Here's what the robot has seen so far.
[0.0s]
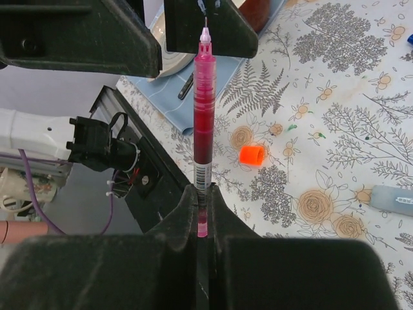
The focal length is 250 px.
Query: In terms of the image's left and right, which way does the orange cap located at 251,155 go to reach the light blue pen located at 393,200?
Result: Right.
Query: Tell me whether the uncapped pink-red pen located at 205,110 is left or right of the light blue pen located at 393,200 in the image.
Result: Left.
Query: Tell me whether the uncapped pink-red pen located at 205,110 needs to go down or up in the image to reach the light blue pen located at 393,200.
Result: Down.
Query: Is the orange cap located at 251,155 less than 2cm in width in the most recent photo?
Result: Nope.
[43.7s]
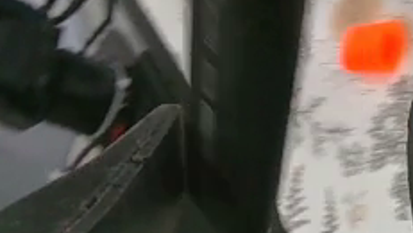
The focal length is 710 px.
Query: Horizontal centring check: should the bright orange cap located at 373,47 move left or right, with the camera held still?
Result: Left.
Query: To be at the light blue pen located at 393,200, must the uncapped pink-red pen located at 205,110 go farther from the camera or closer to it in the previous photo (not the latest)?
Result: Farther.
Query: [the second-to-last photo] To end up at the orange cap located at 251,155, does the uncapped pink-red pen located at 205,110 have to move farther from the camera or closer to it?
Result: Farther.
